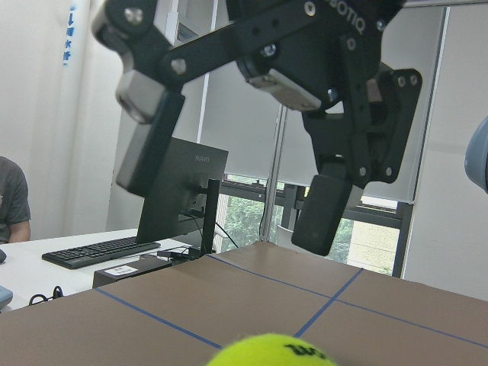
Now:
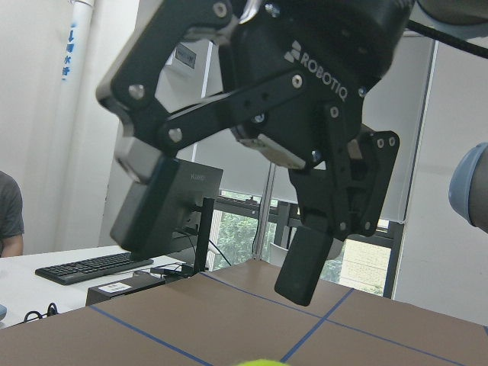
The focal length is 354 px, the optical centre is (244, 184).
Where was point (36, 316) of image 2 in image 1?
[41, 300]
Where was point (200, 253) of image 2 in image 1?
[207, 235]
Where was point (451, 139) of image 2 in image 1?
[461, 117]
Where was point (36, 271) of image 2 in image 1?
[43, 256]
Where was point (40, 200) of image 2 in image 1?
[47, 187]
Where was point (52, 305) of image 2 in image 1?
[57, 288]
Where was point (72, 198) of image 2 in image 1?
[78, 185]
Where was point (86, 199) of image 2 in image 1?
[92, 185]
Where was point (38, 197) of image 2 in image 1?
[44, 184]
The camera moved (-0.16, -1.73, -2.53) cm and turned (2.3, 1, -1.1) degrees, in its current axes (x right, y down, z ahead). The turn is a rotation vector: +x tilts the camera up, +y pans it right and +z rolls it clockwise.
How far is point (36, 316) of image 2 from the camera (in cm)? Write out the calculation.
Same point in image 1: (41, 300)
Lens distortion: small
With the camera's turn undone = (41, 300) rotated by (-2.3, -1, 1.1) degrees = (27, 313)
Shift in x = 27 - 36 = -9 px, too small to triangulate
Estimated depth ≈ 77.4 cm
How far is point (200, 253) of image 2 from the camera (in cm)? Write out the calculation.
Same point in image 1: (207, 235)
Lens distortion: small
With the camera's turn undone = (207, 235) rotated by (-2.3, -1, 1.1) degrees = (199, 249)
Shift in y = 249 - 253 = -4 px, too small to triangulate
Estimated depth ≈ 122.0 cm
